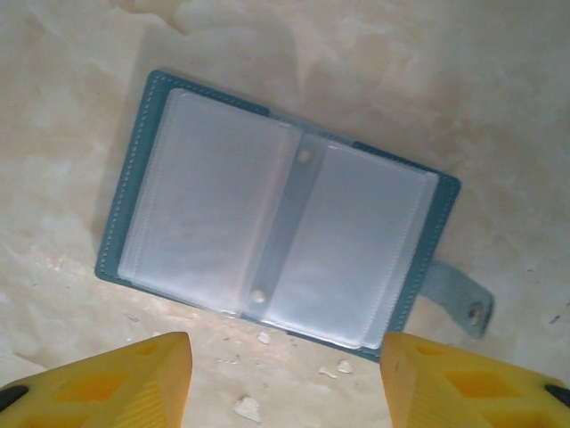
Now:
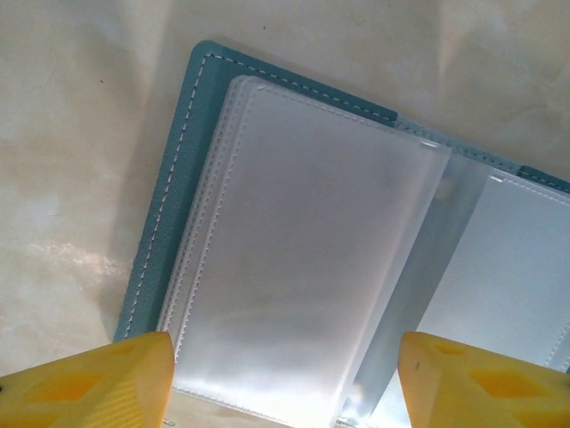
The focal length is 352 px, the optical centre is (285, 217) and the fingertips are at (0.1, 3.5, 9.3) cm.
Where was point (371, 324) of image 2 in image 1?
[259, 244]
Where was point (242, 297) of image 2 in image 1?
[177, 221]
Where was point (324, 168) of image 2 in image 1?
[225, 141]
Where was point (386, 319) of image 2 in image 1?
[270, 241]
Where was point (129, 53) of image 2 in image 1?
[115, 78]
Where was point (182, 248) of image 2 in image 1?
[140, 191]
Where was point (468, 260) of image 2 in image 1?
[321, 201]
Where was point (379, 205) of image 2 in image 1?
[260, 165]
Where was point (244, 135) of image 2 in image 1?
[176, 122]
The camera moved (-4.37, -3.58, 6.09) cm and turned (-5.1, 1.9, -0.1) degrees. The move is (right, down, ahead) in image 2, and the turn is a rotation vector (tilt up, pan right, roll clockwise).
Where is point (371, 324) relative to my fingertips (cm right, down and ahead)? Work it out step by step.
In image 1: (259, 244)
Lens distortion: small
Without the rotation = (259, 244) rotated by (5.1, -1.9, 0.1) degrees = (247, 213)
Disparity in x = 247 - 371 = -124 px
Pixels from centre = 247 - 285 = -38 px
Depth = (focal length * move right - pixels from centre * move ahead) / disparity = (352 * (-4.37) - (-38) * 6.09) / (-124) = (-1538.24 - (-231.42)) / (-124) = -1306.82 / (-124) = 10.5 cm
Right of the camera = (x - centre x) * depth / focal length = (371 - 285) * 10.5 / 352 = 2.6 cm
Down from the camera = (y - centre y) * depth / focal length = (324 - 217) * 10.5 / 352 = 3.2 cm
Offset = (right, down, depth) - fingertips = (2.6, 3.2, 10.5) - (0.1, 3.5, 9.3) = (2.5, -0.3, 1.2) cm
If I closed now, would that point be between the fingertips? maybe
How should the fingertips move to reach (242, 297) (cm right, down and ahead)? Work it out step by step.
In image 1: (177, 221)
Lens distortion: small
Without the rotation = (177, 221) rotated by (5.1, -1.9, 0.1) degrees = (164, 189)
Disparity in y = 189 - 297 = -108 px
Pixels from centre = 189 - 217 = -28 px
Depth = (focal length * move down - pixels from centre * move ahead) / disparity = (352 * (-3.58) - (-28) * 6.09) / (-108) = (-1260.16 - (-170.52)) / (-108) = -1089.64 / (-108) = 10.1 cm
Right of the camera = (x - centre x) * depth / focal length = (242 - 285) * 10.1 / 352 = -1.2 cm
Down from the camera = (y - centre y) * depth / focal length = (297 - 217) * 10.1 / 352 = 2.3 cm
Offset = (right, down, depth) - fingertips = (-1.2, 2.3, 10.1) - (0.1, 3.5, 9.3) = (-1.3, -1.2, 0.8) cm
If I closed now, would that point be between the fingertips? maybe
